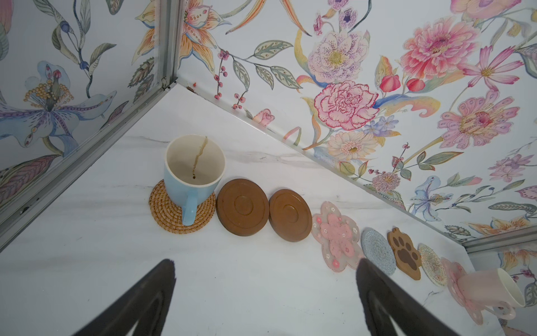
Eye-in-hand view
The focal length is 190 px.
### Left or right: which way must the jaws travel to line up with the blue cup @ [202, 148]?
Left

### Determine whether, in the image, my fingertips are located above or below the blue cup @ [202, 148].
Below

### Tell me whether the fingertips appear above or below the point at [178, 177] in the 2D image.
Below

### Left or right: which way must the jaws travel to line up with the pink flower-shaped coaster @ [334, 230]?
Right

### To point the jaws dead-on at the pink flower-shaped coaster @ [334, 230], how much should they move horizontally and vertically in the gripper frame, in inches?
Right: 6.7 inches, down: 9.9 inches

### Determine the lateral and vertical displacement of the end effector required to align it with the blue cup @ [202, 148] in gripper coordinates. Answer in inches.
Left: 3.8 inches, down: 1.1 inches

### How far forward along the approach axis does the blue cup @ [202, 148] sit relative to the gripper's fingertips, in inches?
Approx. 8.6 inches

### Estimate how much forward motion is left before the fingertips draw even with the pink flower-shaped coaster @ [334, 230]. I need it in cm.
Approx. 27.7 centimetres

